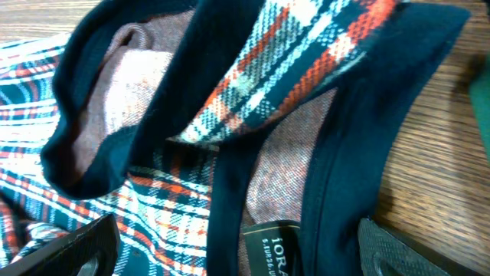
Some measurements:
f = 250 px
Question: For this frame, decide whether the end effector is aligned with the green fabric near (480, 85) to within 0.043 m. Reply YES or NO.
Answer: NO.

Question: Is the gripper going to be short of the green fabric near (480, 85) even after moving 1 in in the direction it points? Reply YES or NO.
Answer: NO.

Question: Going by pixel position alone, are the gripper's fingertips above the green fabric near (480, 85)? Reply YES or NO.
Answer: NO.

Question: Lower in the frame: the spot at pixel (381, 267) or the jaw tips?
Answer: The spot at pixel (381, 267).

